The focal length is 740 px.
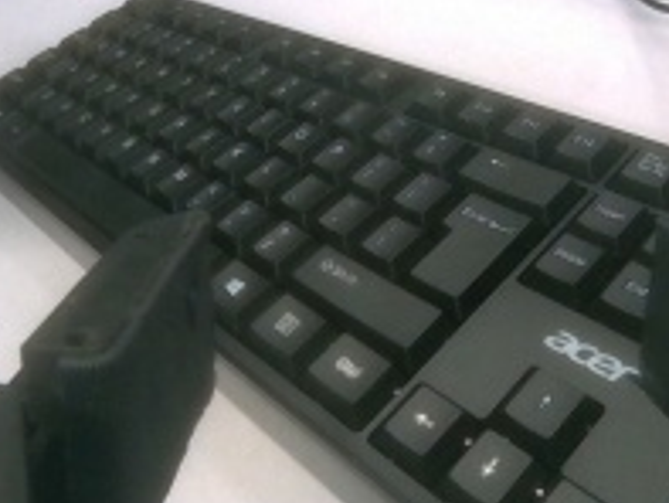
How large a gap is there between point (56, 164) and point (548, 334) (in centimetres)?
20.5

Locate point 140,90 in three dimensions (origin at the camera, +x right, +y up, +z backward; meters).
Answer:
(-0.083, 0.070, -0.318)

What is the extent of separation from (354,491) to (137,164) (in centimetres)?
14.9

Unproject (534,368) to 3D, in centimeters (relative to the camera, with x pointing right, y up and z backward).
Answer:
(4.6, -2.7, -17.1)

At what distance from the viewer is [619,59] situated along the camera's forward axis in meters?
0.28

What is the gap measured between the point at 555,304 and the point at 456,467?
50 millimetres

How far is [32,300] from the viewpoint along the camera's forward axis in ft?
0.87

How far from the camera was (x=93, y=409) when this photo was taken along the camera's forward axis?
0.223 feet

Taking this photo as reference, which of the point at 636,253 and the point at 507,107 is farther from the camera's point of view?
the point at 507,107

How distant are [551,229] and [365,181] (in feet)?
0.20

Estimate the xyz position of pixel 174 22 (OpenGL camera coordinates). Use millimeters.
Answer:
(-78, 112, -359)

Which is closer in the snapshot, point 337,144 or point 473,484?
point 473,484

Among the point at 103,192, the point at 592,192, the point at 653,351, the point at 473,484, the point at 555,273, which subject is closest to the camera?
the point at 653,351

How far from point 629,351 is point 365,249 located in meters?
0.08

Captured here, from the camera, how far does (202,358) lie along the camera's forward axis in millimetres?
91

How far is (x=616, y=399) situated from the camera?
0.16 meters

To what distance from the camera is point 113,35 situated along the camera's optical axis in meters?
0.36

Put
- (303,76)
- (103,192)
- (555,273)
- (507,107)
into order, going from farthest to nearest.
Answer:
(303,76) → (103,192) → (507,107) → (555,273)

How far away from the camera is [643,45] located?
0.28m

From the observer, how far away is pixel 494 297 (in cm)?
18.9

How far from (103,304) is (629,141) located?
0.594 feet

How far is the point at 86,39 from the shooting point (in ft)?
1.21

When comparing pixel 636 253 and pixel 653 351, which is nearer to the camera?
pixel 653 351
